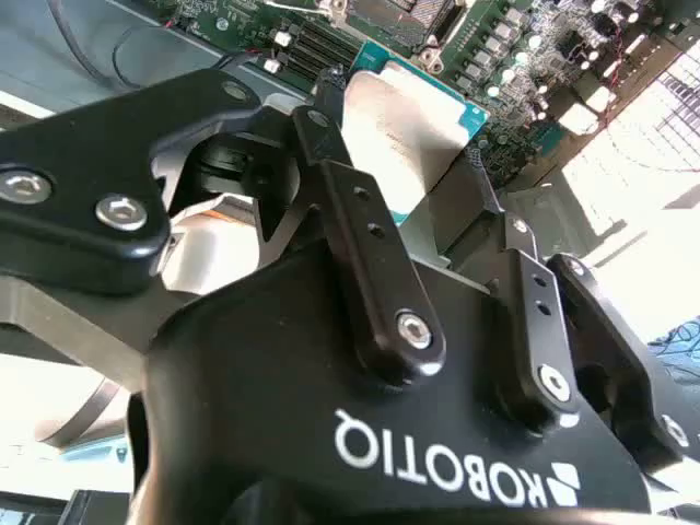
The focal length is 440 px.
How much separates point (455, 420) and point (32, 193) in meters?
0.067

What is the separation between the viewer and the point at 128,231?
0.202 ft

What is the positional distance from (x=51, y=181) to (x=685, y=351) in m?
2.616

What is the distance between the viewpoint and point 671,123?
27.4cm

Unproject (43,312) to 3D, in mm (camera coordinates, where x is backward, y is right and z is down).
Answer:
(-63, -45, 7)

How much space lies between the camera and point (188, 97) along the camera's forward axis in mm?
87

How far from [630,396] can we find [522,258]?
1.39 inches

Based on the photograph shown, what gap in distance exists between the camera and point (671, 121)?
0.274 meters

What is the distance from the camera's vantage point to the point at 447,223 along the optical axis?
0.435ft

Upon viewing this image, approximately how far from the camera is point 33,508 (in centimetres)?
167.0

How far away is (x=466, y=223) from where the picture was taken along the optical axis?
124mm

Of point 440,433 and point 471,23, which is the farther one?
point 471,23

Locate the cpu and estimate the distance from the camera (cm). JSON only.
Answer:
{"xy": [407, 125], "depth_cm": 14.0}

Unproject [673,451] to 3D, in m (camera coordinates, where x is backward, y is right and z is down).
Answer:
(-0.078, 0.058, 0.034)

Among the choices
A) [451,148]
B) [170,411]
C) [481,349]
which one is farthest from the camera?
[451,148]

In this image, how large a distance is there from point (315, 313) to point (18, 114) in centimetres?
19.7

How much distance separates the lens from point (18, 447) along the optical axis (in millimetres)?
296

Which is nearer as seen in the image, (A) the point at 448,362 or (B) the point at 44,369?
(A) the point at 448,362
